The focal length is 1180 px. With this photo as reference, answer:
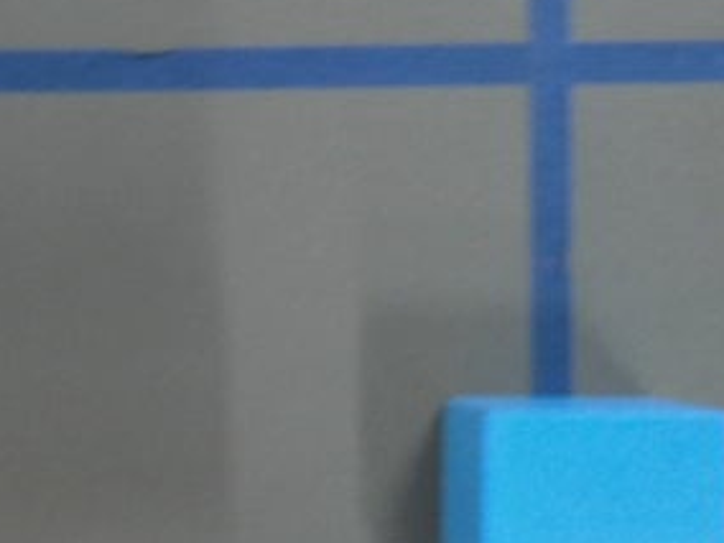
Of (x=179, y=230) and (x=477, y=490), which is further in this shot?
(x=179, y=230)

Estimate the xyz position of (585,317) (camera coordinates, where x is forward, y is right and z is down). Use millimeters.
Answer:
(295, 55, 11)

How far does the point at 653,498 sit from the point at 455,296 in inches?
2.85

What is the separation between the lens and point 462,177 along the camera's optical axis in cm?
29.3

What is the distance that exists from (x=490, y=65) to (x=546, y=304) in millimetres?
60

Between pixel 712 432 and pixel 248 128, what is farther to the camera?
pixel 248 128

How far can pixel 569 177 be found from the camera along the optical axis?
0.969ft

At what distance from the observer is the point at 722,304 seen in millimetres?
297

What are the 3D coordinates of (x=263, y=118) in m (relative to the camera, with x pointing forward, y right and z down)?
(0.290, -0.024, -0.037)

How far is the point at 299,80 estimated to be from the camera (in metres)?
0.29

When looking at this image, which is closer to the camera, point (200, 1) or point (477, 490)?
point (477, 490)

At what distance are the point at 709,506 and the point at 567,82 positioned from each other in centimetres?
10.9

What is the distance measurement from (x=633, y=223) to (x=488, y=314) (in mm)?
42

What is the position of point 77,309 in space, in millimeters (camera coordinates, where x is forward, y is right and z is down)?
(285, -69, 9)

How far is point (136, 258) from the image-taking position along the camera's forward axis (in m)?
0.29

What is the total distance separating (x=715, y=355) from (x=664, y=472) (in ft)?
0.20

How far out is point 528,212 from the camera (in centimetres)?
29.4

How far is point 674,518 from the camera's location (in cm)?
24.4

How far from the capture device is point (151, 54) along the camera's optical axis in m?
0.29

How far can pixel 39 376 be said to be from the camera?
28.4 cm

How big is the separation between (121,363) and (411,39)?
0.350 feet
